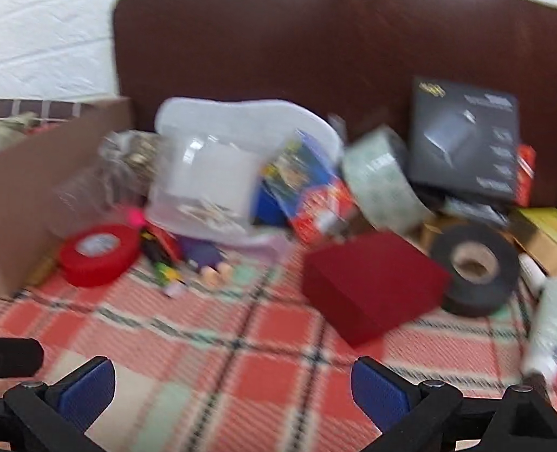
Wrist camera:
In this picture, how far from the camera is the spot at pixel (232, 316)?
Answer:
Roughly 26.8 cm from the viewpoint.
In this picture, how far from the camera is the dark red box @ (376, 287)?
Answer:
Roughly 24.6 cm from the viewpoint.
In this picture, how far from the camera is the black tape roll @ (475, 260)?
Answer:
Roughly 28.8 cm from the viewpoint.
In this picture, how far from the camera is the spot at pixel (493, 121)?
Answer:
Roughly 31.4 cm from the viewpoint.
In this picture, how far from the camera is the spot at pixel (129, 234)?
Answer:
Roughly 33.6 cm from the viewpoint.
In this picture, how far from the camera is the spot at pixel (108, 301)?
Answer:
Roughly 27.7 cm from the viewpoint.
